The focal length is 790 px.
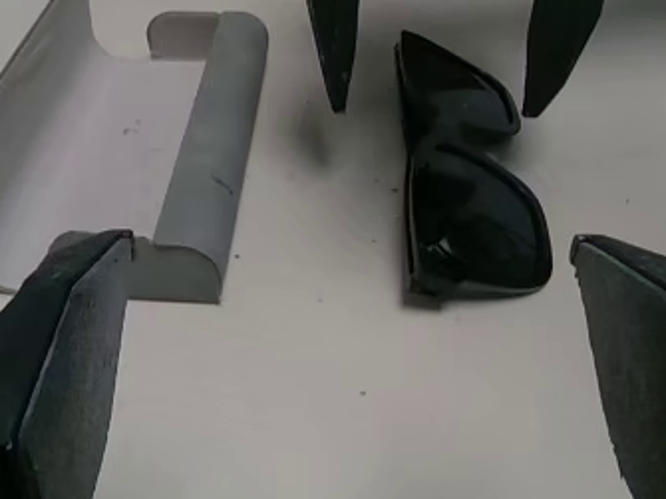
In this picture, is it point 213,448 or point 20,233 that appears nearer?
point 213,448

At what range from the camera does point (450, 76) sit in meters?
0.318

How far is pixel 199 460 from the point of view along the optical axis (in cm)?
21.3

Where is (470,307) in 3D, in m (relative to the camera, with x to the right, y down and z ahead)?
(0.043, 0.017, 0.253)

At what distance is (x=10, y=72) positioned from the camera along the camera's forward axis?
0.259m

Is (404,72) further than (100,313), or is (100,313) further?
(404,72)

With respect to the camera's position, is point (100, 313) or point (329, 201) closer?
point (100, 313)

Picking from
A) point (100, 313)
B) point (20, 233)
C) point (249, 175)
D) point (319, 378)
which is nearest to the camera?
point (100, 313)

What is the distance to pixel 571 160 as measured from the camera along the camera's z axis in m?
0.306

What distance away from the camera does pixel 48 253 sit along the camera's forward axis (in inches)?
10.16

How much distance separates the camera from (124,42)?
37.0cm

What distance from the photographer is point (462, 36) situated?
37.5 cm

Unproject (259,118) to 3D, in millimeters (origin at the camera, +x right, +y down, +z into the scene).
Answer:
(-31, -56, 326)

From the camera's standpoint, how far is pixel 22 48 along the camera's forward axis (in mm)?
267

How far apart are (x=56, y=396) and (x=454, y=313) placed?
0.178m

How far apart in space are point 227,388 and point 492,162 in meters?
0.123

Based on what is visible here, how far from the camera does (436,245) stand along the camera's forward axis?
0.815 ft

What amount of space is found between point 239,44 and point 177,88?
3.8 cm

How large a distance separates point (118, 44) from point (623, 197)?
23.8 centimetres

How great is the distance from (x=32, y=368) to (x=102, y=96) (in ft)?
0.888

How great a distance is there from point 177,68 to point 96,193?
3.62 inches

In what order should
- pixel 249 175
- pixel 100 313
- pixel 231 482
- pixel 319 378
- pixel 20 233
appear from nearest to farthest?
pixel 100 313 < pixel 231 482 < pixel 319 378 < pixel 20 233 < pixel 249 175

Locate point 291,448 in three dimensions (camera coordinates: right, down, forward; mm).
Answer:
(-12, 53, 217)
